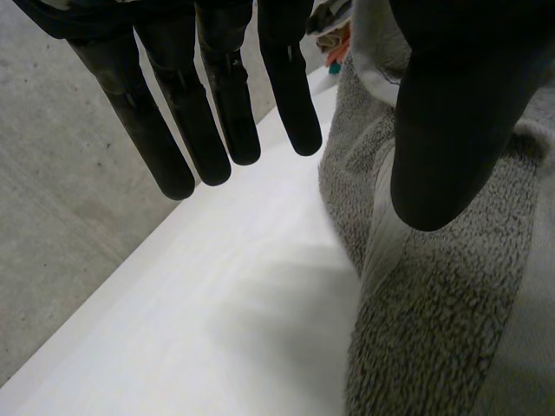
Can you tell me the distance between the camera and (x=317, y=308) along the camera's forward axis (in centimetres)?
22.6

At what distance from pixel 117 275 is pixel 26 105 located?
0.311 meters

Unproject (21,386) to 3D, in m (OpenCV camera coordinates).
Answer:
(-0.356, 0.243, 0.468)

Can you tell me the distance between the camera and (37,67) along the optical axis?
55.1cm

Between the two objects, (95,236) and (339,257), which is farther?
(95,236)

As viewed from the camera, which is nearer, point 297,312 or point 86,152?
point 297,312

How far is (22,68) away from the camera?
21.22 inches

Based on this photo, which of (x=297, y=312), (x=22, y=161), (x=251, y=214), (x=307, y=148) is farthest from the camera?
(x=22, y=161)

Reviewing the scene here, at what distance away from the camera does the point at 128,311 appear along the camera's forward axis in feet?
1.412

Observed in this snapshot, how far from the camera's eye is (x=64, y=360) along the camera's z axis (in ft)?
1.459

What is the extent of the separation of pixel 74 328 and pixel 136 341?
0.734ft

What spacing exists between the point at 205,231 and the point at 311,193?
18.8 cm

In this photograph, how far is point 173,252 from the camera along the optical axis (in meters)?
0.492

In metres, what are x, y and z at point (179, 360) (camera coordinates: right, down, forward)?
(-0.083, 0.125, 0.284)

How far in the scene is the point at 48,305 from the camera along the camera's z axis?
1.811 feet

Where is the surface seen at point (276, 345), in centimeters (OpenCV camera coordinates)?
(-0.1, 9.0, 22.6)

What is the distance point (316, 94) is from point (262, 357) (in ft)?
1.690

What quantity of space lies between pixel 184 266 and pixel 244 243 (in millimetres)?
108

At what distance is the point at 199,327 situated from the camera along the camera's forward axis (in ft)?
0.995

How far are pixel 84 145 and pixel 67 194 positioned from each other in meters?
0.092

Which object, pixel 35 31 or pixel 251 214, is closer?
pixel 251 214

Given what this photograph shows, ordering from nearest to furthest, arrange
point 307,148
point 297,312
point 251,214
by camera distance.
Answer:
point 307,148, point 297,312, point 251,214

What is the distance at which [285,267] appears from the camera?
285 mm
